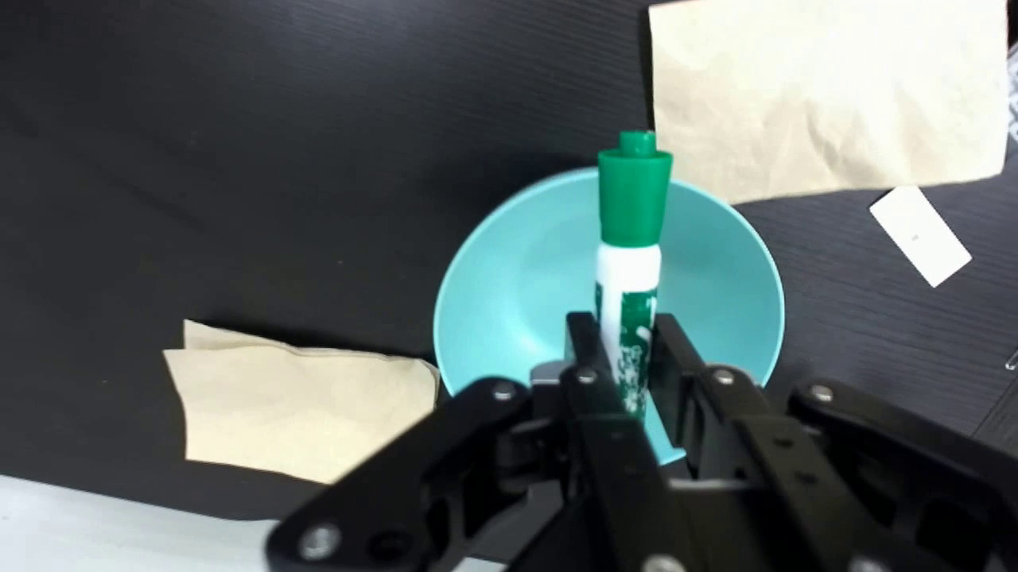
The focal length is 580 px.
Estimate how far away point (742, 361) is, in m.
0.315
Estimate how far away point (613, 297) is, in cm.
14.7
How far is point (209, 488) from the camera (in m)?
0.413
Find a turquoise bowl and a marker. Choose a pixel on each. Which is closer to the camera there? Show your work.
Turquoise bowl: at (518, 280), depth ~ 33.7 cm
Marker: at (634, 165), depth ~ 13.1 cm
Compare the depths: 13.1 < 33.7
Closer to the camera: marker
